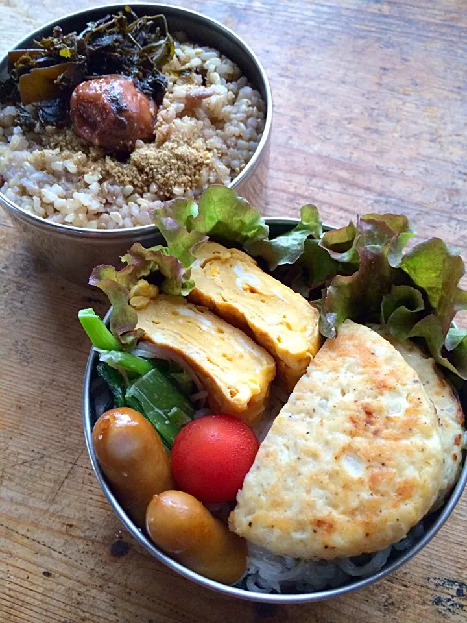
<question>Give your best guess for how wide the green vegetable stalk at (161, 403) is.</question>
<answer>Roughly 1.3 centimeters</answer>
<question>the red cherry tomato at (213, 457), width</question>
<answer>Roughly 2.7 centimeters</answer>
